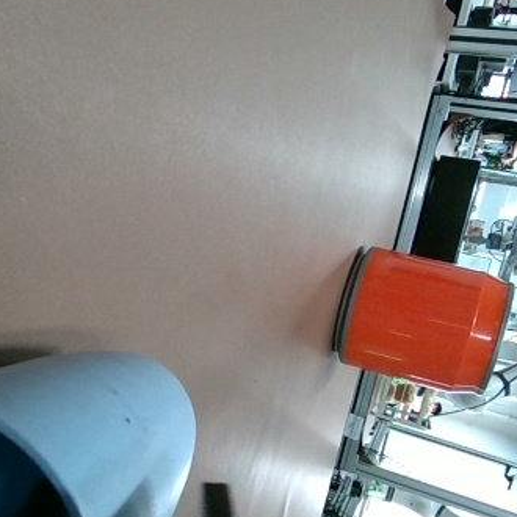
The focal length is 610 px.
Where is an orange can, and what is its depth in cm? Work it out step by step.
Pixel: (419, 318)
Edges: (406, 378), (437, 260)
Size in pixels = sqrt((437 - 406)^2 + (378 - 260)^2) = 122 px
Real size: about 16.4 cm
Depth = focal length * real size / size in pixels = 610 * 16.4 / 122 = 82.0 cm
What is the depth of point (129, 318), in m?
0.274
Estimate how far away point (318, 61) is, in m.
0.452
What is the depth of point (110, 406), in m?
0.155
